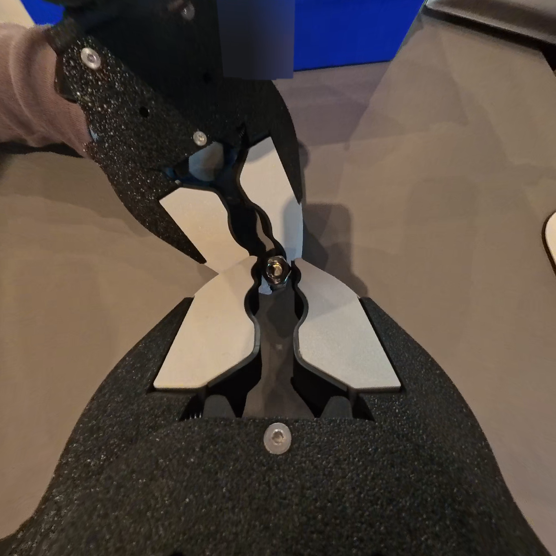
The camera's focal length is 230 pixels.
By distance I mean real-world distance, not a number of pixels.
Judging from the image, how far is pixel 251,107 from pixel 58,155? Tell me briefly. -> The 3D distance between pixel 251,107 and pixel 58,155 comes to 20.4 centimetres.
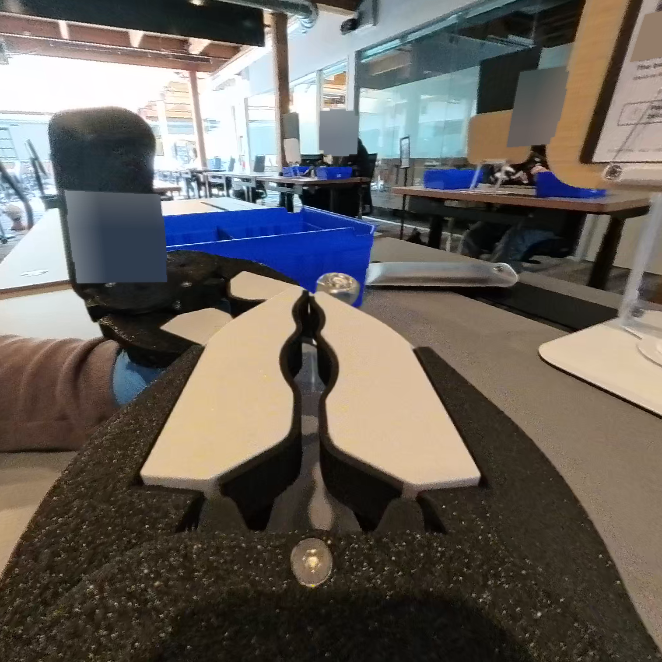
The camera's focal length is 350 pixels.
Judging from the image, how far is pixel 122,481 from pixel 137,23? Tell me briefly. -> The 3D distance between pixel 122,481 and pixel 137,23 comes to 581.4 centimetres.
